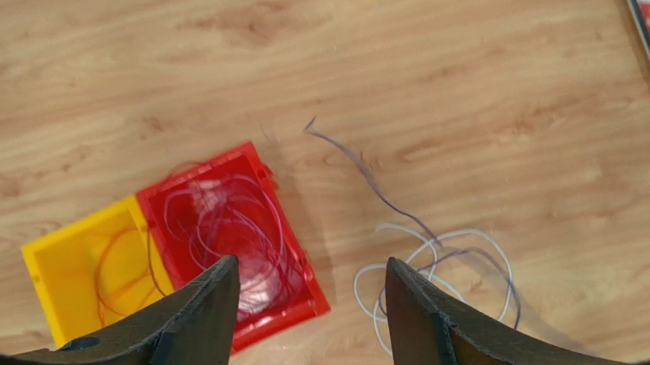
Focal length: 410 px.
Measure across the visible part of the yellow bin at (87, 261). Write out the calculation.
Real span ≈ 11.9 cm
Edges: (39, 296), (155, 244)
Span in pixels = sqrt((155 - 39)^2 + (296 - 244)^2) = 127 px
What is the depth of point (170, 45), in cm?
48.0
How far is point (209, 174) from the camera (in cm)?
38.9
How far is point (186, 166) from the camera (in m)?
0.465
